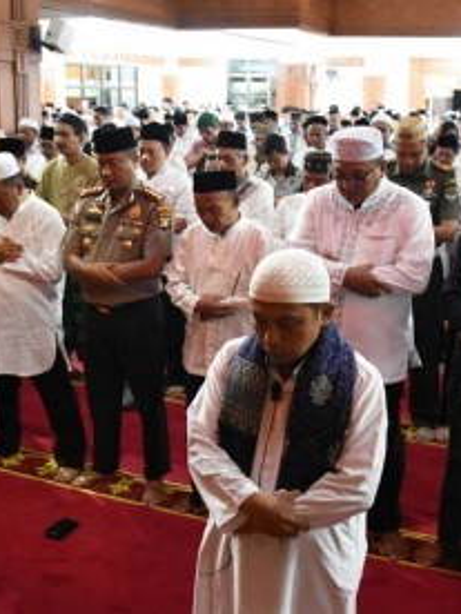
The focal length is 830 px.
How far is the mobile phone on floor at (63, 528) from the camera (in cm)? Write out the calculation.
Endpoints: (48, 539), (75, 519)
Actual size ≈ 15.1 cm
Apparent size = √((75 − 48)² + (539 − 519)²) = 34 px
Depth = focal length × actual size ÷ apparent size = 830 × 15.1 ÷ 34 = 368.6 cm
